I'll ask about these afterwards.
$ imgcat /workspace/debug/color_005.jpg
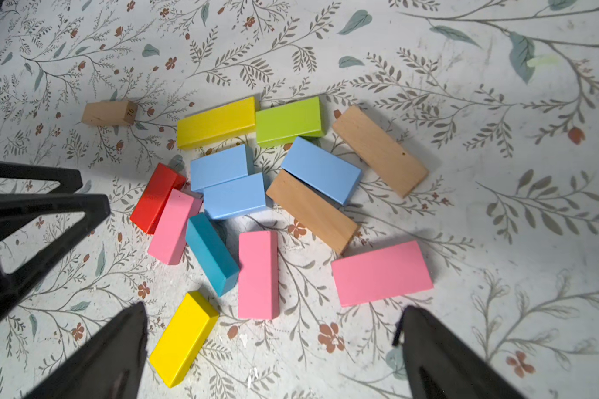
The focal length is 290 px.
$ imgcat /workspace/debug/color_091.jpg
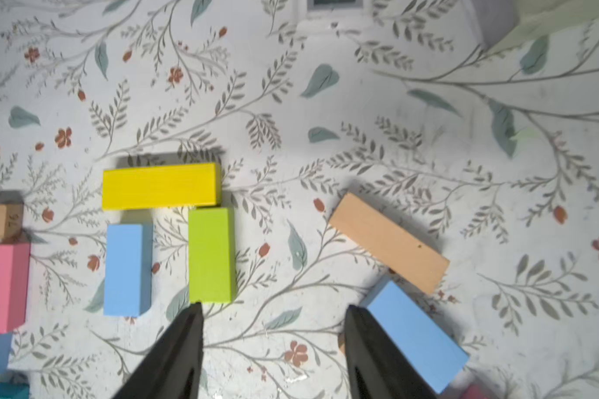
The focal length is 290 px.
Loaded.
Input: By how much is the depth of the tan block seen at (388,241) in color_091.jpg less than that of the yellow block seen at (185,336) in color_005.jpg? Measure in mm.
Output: 45 millimeters
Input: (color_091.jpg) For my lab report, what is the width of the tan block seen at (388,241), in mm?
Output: 26 millimeters
